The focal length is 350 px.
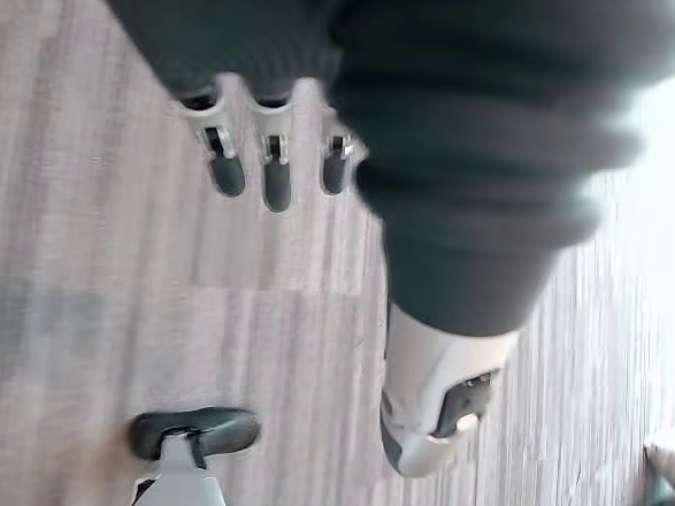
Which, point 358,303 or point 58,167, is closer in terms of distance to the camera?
point 58,167

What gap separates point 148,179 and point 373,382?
0.554m

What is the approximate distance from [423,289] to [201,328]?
1.756ft

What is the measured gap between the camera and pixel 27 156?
0.448 m

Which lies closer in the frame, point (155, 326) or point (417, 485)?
point (155, 326)

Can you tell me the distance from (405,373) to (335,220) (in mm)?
598

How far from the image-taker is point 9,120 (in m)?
0.442

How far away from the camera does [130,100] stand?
0.514m

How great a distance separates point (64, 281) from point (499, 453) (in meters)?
1.084

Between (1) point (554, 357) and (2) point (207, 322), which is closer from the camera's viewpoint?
(2) point (207, 322)

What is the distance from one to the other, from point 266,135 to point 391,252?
104 mm

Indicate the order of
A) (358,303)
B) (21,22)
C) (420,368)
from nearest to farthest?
(420,368) < (21,22) < (358,303)

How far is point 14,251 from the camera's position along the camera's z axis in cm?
43.4

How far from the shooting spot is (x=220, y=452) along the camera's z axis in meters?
0.532

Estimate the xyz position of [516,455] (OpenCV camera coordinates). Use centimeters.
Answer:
(52.0, 59.0, 99.0)

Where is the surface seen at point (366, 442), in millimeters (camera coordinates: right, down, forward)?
(58, 391, 701)

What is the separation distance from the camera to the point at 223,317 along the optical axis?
1.829ft

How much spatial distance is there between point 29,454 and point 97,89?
495 millimetres

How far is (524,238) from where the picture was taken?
61mm

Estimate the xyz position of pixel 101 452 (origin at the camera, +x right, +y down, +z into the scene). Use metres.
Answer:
(-0.326, 0.275, 0.465)

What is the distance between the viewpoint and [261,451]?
580 millimetres

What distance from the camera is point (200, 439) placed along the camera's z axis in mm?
504

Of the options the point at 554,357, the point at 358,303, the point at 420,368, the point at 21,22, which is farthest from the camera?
the point at 554,357
